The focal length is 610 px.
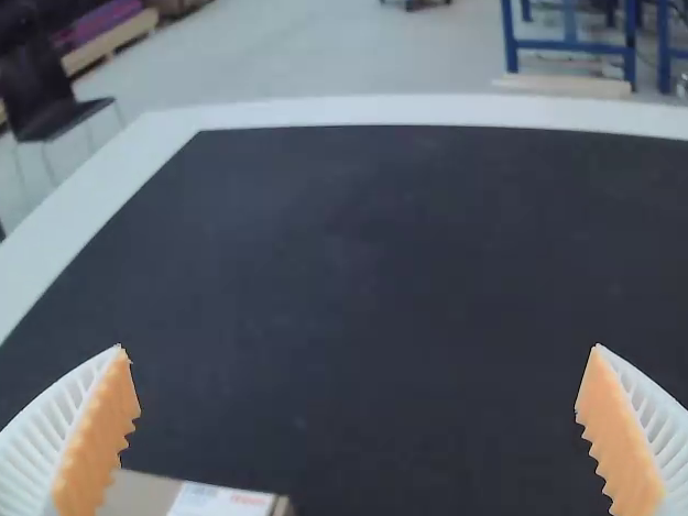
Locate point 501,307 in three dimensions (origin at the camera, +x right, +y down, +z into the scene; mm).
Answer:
(161, 50, 605)

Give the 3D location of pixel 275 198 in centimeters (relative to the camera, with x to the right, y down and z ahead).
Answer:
(-9.7, -8.5, 86.1)

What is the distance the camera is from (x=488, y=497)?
0.431 m

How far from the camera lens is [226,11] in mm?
5337

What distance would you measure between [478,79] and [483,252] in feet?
8.688

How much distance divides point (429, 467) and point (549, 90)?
258.4 centimetres

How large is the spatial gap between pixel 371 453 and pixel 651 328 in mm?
305

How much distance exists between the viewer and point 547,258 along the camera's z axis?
0.655 m

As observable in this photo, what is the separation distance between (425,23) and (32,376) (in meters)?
4.043

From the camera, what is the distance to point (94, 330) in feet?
2.245

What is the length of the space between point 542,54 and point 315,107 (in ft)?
8.626

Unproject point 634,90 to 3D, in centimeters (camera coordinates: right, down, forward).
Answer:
(154.0, -90.2, 276.6)

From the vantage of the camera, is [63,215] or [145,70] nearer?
[63,215]

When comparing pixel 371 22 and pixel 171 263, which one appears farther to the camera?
pixel 371 22

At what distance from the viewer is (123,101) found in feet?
12.618

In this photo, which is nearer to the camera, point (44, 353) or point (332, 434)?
point (332, 434)

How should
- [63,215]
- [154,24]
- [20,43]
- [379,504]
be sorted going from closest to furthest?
[379,504] < [63,215] < [20,43] < [154,24]

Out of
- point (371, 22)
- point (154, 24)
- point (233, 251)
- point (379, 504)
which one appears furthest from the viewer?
point (154, 24)

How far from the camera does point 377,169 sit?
88.2 cm

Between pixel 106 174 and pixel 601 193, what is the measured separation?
0.855 m

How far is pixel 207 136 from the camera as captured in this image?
110.4 cm

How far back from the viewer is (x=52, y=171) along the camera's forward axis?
3.175 metres

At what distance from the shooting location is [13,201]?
309.1cm
